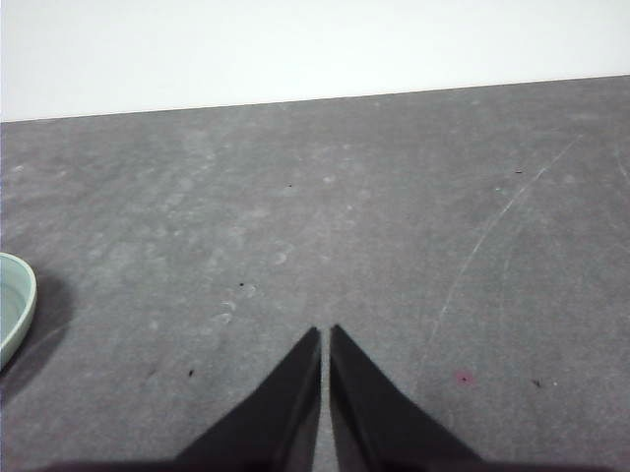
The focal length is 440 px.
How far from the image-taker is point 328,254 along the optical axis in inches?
13.99

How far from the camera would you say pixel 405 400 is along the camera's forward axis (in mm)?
83

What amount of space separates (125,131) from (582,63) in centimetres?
66.5

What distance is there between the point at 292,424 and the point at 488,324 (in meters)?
0.230

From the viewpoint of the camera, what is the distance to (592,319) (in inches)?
10.80

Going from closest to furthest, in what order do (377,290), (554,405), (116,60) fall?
(554,405), (377,290), (116,60)

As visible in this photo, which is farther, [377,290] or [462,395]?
[377,290]

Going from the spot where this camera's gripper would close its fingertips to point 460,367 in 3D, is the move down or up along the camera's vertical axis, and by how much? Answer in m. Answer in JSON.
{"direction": "down", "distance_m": 0.046}

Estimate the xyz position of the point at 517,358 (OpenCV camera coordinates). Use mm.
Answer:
(111, 71, 255)

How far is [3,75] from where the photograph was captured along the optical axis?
68.8 cm

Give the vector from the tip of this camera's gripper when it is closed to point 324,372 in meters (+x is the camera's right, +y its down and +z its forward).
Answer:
(0.000, 0.050, 0.135)

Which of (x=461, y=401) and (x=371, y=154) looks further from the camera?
(x=371, y=154)

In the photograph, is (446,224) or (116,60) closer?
(446,224)

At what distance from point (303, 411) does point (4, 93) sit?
838 millimetres

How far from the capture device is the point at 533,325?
0.274 metres

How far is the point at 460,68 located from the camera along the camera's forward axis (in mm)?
650

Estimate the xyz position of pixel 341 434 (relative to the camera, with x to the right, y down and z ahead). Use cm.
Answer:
(0.4, 4.7, 10.4)

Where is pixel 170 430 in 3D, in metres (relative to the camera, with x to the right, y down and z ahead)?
(-0.081, 0.104, 0.236)

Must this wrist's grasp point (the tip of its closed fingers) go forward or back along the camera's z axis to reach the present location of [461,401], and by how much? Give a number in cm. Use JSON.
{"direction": "forward", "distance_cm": 11.2}

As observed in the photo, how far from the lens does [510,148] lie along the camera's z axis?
0.484m

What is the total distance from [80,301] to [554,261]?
35.1 cm

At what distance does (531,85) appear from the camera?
64.9 cm

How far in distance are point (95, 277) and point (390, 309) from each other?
235mm

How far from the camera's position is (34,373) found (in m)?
0.278

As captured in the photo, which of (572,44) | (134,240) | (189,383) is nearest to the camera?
(189,383)

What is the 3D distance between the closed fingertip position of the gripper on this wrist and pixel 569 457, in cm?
15.9

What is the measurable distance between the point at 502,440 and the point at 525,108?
1.573ft
